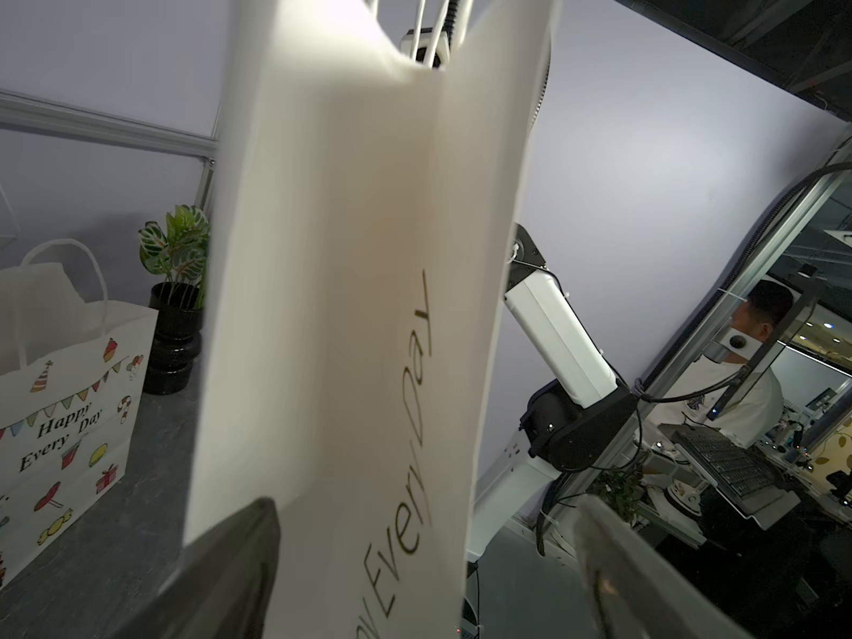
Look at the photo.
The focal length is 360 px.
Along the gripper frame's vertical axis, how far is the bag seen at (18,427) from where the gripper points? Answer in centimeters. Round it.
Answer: down: 14 cm
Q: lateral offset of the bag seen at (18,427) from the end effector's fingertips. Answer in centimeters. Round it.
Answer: left: 36 cm
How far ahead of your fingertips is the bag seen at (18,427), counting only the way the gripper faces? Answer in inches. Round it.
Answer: roughly 7 in
